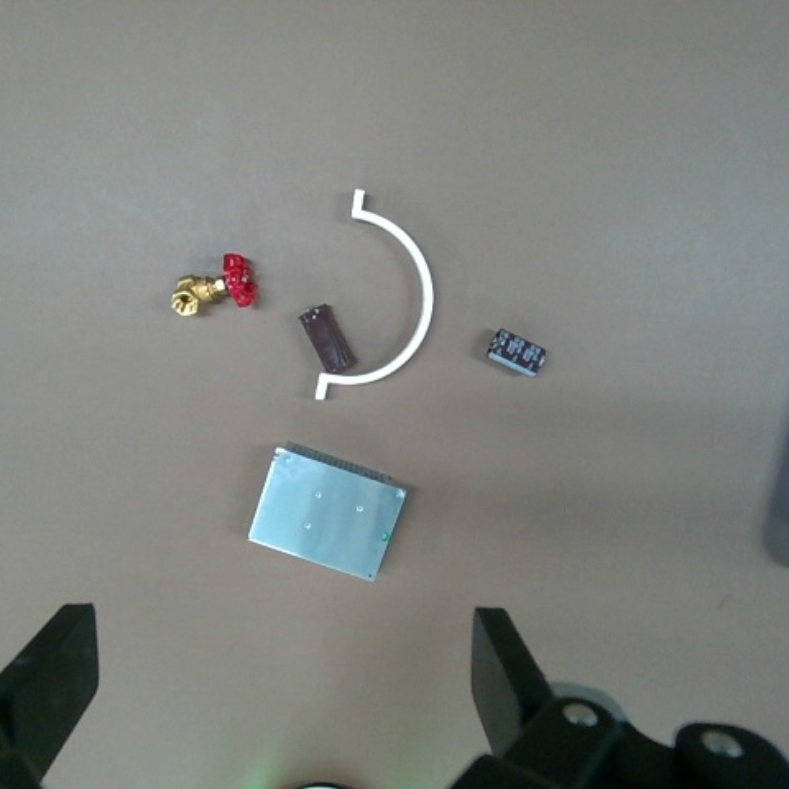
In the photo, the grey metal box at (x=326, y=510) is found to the right of the gripper.
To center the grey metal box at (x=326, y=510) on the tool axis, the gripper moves 12 mm to the right and 81 mm down.
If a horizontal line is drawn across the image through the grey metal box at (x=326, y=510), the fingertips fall below it.
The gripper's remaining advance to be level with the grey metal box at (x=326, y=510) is 441 mm.
